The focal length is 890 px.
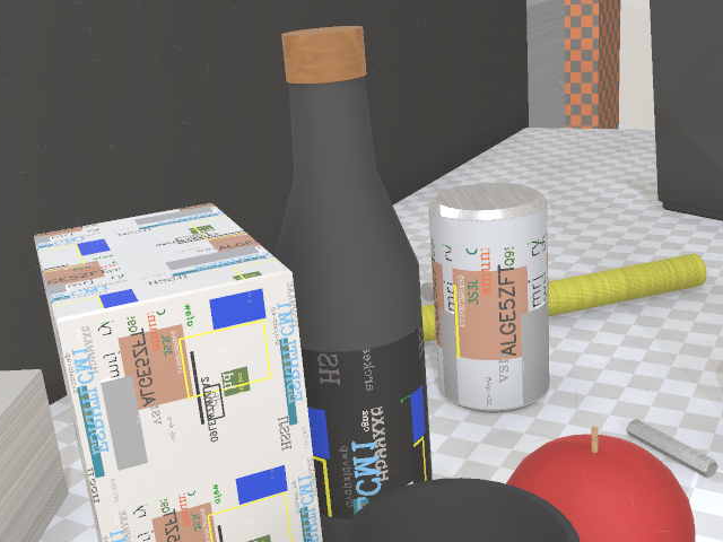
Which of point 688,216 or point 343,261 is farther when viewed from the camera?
point 688,216

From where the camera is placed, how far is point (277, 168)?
0.767 m

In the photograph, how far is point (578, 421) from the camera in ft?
1.645

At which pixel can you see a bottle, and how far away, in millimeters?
(350, 286), 330 millimeters

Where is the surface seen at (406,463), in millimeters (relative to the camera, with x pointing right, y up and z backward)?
(18, -78, -361)

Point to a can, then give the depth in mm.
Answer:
(490, 295), 489 mm

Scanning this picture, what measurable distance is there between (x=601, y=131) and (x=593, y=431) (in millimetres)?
954

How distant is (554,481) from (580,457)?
0.048ft

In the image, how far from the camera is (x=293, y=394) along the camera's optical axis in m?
0.273

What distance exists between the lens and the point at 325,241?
331 millimetres

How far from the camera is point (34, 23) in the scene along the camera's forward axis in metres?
0.532

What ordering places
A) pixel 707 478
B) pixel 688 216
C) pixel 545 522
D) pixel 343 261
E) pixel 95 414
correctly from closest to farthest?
pixel 95 414 → pixel 545 522 → pixel 343 261 → pixel 707 478 → pixel 688 216

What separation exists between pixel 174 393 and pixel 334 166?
0.112 m

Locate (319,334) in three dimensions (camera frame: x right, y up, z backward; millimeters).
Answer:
(-16, -24, -337)

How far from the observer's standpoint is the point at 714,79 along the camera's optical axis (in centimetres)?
77.0

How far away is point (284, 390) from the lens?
27.1cm

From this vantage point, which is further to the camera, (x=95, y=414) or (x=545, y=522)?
(x=545, y=522)

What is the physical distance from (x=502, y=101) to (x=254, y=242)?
0.970 meters

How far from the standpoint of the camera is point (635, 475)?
33.3cm
